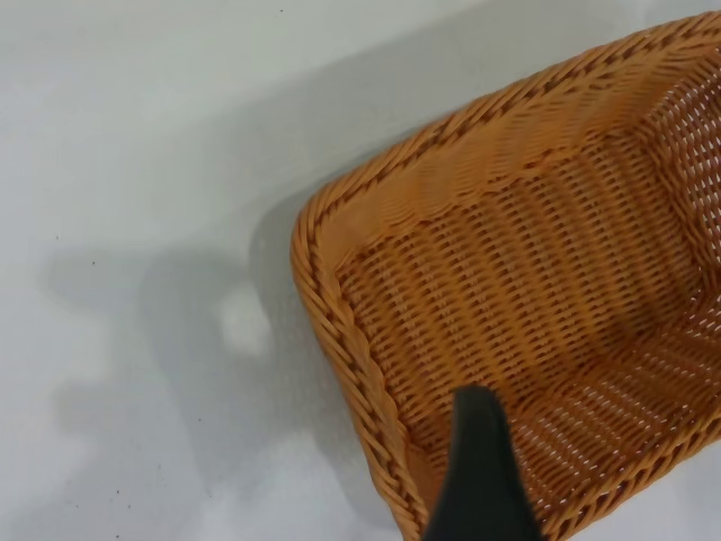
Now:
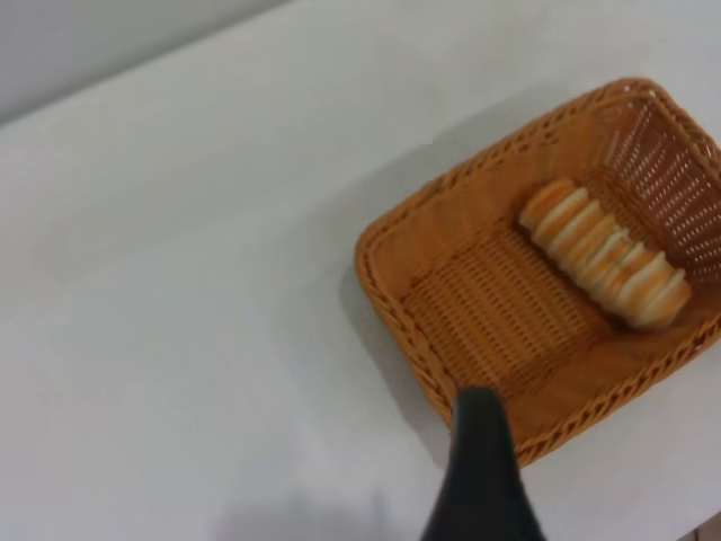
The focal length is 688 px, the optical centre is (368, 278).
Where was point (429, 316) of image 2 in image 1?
[377, 307]
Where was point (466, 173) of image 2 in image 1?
[484, 117]
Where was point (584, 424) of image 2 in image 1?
[583, 527]
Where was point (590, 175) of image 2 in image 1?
[624, 129]
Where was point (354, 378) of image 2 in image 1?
[255, 383]
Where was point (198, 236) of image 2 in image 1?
[24, 123]
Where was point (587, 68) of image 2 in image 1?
out of view
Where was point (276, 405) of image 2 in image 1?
[132, 415]
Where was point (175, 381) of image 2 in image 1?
out of view
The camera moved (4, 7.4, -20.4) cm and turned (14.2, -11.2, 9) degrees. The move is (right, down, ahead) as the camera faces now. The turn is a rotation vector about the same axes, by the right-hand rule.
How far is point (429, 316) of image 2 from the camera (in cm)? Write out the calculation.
Same point in image 1: (377, 307)
Lens distortion: small
Without the rotation = (377, 307) rotated by (-14.2, 11.2, -9) degrees = (536, 473)
Shift in y = 473 - 316 = 157 px
Pixels from centre = 473 - 278 = 195 px
Depth = (focal length × move down - pixels from centre × move ahead) / shift = (688 × 7.4 - 195 × (-20.4)) / 157 = (5091.2 - (-3978)) / 157 = 9069.2 / 157 = 57.8 cm
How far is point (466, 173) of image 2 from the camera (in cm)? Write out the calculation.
Same point in image 1: (484, 117)
Lens distortion: small
Without the rotation = (484, 117) rotated by (-14.2, 11.2, -9) degrees = (609, 259)
Shift in x = 609 - 466 = 143 px
Pixels from centre = 609 - 368 = 241 px
Depth = (focal length × move right - pixels from centre × move ahead) / shift = (688 × 4 - 241 × (-20.4)) / 143 = (2752 - (-4916.4)) / 143 = 7668.4 / 143 = 53.6 cm
